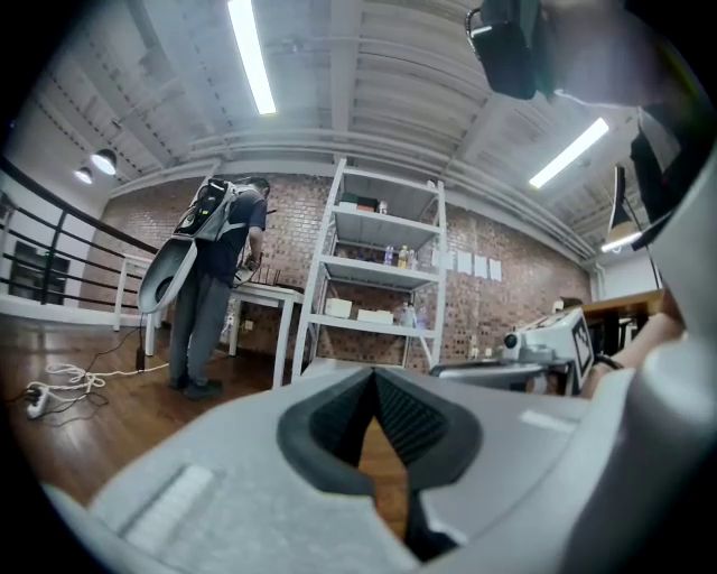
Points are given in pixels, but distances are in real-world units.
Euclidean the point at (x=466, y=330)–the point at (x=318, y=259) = 173.3 cm
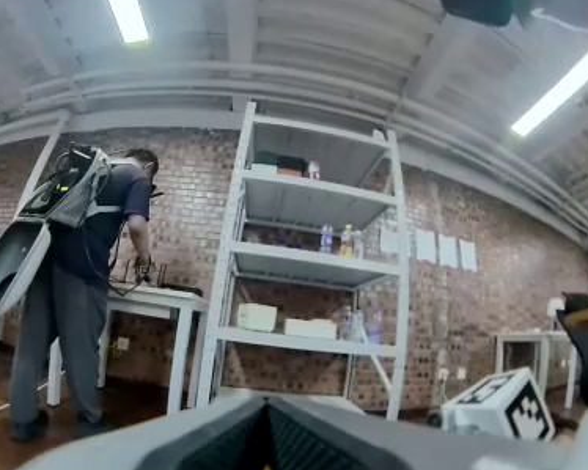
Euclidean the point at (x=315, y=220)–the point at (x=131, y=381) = 166.0 cm
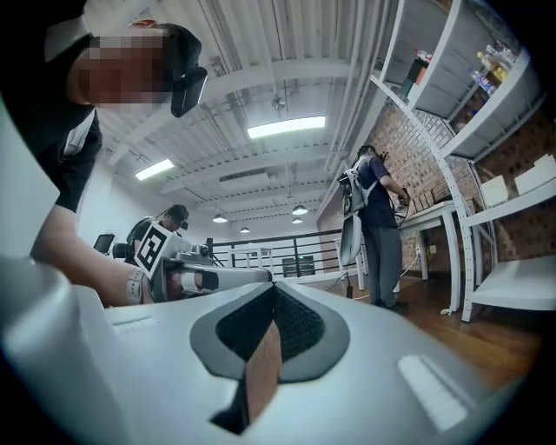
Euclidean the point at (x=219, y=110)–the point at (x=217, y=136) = 52.9 cm
